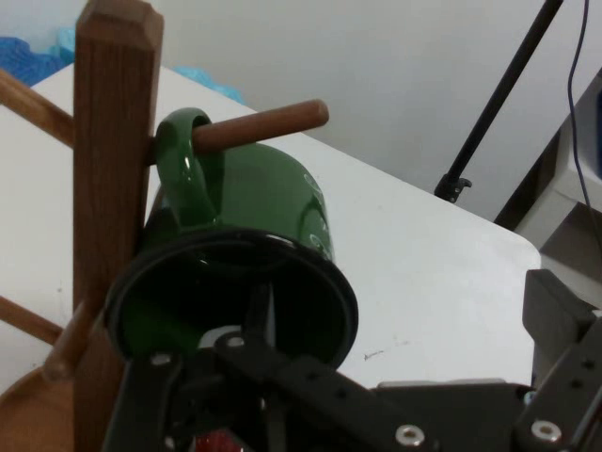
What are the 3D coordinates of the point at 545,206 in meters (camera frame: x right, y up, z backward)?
(0.444, 0.034, -1.048)

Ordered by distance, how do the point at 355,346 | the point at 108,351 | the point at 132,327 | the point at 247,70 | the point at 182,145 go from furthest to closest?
the point at 247,70 → the point at 355,346 → the point at 108,351 → the point at 132,327 → the point at 182,145

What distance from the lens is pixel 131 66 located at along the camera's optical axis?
0.170 metres

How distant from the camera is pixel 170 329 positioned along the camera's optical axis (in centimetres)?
24.6

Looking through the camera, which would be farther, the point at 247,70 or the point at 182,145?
the point at 247,70

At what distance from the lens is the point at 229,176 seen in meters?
0.219

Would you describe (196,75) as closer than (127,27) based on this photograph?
No

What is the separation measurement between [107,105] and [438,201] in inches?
21.64

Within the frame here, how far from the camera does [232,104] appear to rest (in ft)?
2.315

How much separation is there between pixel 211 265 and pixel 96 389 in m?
0.088

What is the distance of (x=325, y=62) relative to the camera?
1.015 m

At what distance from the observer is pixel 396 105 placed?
1036mm

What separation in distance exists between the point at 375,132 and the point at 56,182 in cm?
67.5

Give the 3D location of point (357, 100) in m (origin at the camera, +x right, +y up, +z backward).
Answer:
(0.103, 0.231, -1.049)

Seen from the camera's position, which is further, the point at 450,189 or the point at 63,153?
the point at 450,189

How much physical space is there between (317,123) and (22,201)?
0.410 m

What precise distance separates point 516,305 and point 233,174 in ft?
1.504

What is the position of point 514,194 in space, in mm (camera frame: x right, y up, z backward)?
(477, 70, -1288)

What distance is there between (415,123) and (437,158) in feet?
0.285

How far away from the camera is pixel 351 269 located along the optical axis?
56.5 centimetres

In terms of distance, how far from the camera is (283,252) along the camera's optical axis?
0.193 meters

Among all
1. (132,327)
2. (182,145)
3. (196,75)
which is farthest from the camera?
(196,75)

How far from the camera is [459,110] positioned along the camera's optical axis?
1010mm
